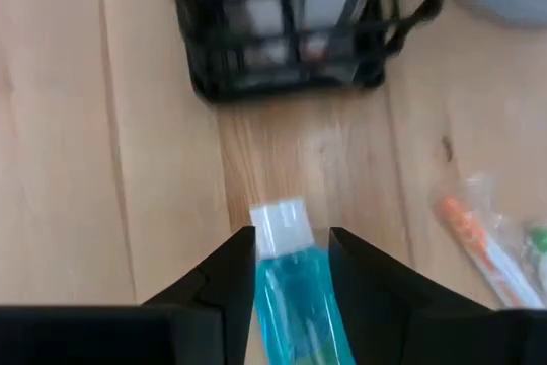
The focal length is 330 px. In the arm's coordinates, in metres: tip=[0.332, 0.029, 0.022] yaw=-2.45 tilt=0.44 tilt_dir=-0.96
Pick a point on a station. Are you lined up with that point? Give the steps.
Station: pixel (282, 51)
Spot straight below the gripper: (284, 232)
Gap right in the picture ≈ -0.002 m
Gap up in the picture ≈ 0.069 m
Picture right, in the arm's axes = (cos(yaw), sin(yaw)) = (cos(-2.45), sin(-2.45)) = (-0.770, -0.638)
Picture up, in the arm's axes = (-sin(yaw), cos(yaw)) = (0.638, -0.770)
Move = gap right * picture right + gap up * picture up = -0.002 * (-0.770, -0.638) + 0.069 * (0.638, -0.770) = (0.046, -0.052) m
Target = tip + move = (0.332, 0.029) + (0.046, -0.052) = (0.378, -0.023) m
Distance to move = sqrt(0.046^2 + (-0.052)^2) = 0.069 m
Lined up (within 0.02 m)? 0.069 >= 0.02, so no
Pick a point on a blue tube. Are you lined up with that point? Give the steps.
Blue tube: pixel (294, 295)
Spot straight below the gripper: (284, 232)
Gap right in the picture ≈ 0.005 m
Gap up in the picture ≈ -0.026 m
Picture right, in the arm's axes = (cos(yaw), sin(yaw)) = (cos(-2.45), sin(-2.45)) = (-0.770, -0.638)
Picture up, in the arm's axes = (-sin(yaw), cos(yaw)) = (0.638, -0.770)
Move = gap right * picture right + gap up * picture up = 0.005 * (-0.770, -0.638) + (-0.026) * (0.638, -0.770) = (-0.020, 0.017) m
Target = tip + move = (0.332, 0.029) + (-0.020, 0.017) = (0.312, 0.046) m
Distance to move = sqrt((-0.020)^2 + 0.017^2) = 0.026 m
Lined up (within 0.02 m)? 0.026 >= 0.02, so no
